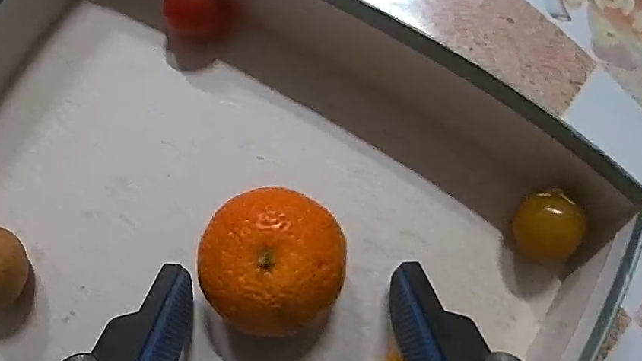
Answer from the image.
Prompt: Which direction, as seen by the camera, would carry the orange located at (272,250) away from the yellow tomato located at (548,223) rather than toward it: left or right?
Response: left

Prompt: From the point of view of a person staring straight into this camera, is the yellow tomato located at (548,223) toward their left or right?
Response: left

